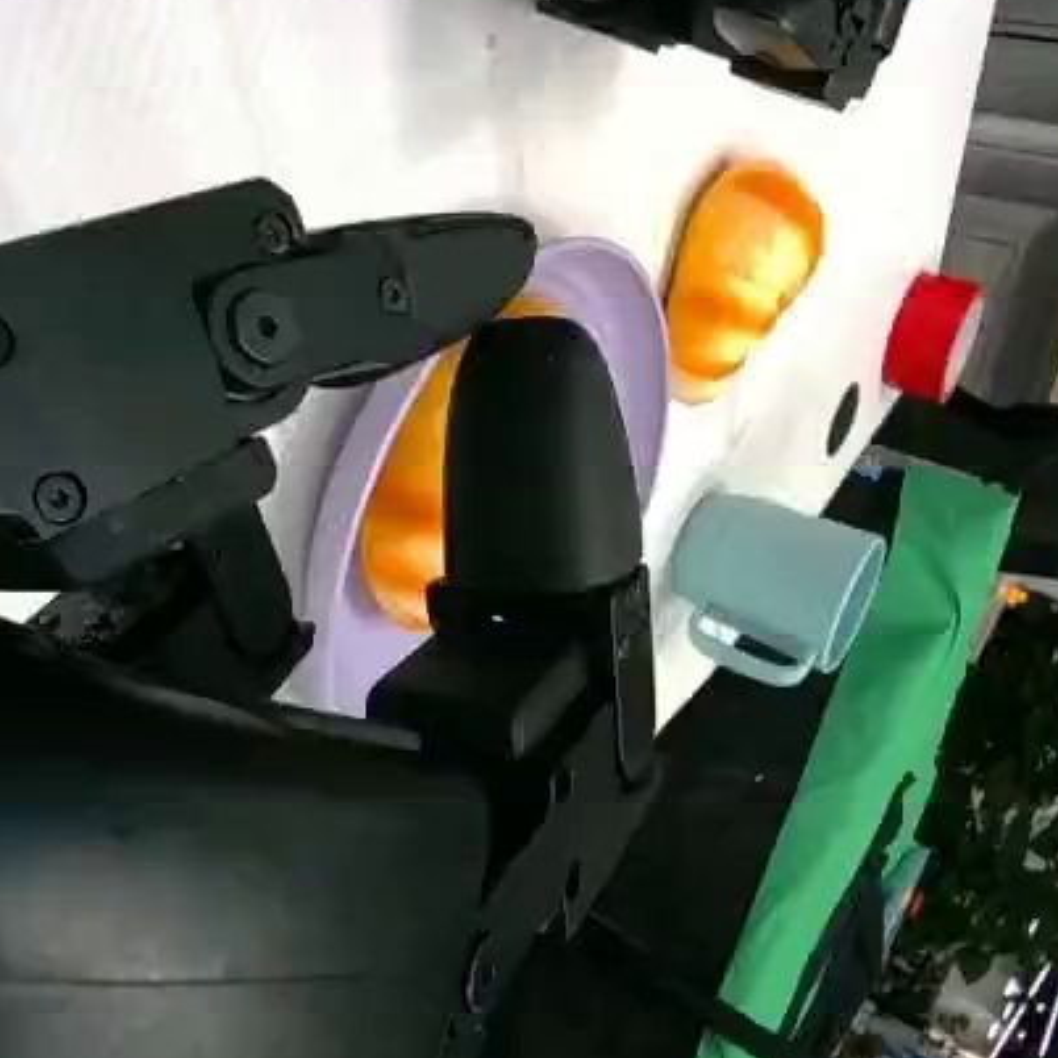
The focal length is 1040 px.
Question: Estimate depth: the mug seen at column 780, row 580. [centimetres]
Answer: 52.4 centimetres

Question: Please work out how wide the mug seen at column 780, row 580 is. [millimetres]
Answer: 114 millimetres

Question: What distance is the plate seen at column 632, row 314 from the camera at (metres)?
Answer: 0.372 metres

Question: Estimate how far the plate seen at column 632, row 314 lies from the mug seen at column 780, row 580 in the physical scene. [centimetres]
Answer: 20.4 centimetres

